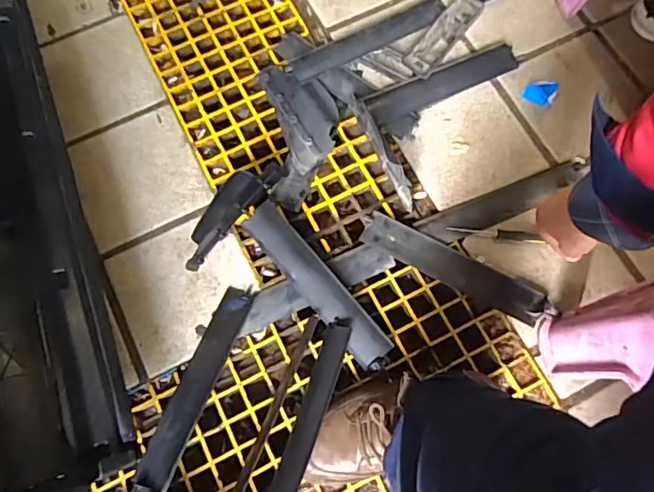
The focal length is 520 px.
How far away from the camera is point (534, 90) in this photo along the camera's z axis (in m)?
0.878

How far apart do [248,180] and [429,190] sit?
0.959ft

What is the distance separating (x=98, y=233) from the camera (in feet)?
2.712

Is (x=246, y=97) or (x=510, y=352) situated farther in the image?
(x=246, y=97)

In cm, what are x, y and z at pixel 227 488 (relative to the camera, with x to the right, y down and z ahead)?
(-13.4, 32.6, 70.0)

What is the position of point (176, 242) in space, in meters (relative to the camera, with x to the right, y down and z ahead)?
(-0.235, -0.005, 0.816)

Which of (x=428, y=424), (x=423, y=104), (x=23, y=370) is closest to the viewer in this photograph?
(x=428, y=424)

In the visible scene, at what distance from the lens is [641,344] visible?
56.0 cm

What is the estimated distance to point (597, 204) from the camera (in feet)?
1.745

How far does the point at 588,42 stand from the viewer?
917 mm

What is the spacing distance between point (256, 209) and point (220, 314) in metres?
0.171

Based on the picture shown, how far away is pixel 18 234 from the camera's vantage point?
2.630 feet

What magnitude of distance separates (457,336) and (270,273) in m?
0.296

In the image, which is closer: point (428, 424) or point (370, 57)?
point (428, 424)

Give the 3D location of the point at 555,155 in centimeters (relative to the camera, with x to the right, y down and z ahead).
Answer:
(37.3, -14.8, 85.1)

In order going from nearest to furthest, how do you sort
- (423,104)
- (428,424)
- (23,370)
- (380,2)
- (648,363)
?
(428,424)
(648,363)
(23,370)
(423,104)
(380,2)

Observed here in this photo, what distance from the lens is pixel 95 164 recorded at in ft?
2.823

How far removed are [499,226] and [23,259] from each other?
72.9 centimetres

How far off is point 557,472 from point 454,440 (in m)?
0.134

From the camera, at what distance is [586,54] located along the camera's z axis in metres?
0.911

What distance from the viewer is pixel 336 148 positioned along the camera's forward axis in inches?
33.74

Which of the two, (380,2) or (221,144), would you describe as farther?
(380,2)

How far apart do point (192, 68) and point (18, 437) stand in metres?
0.631
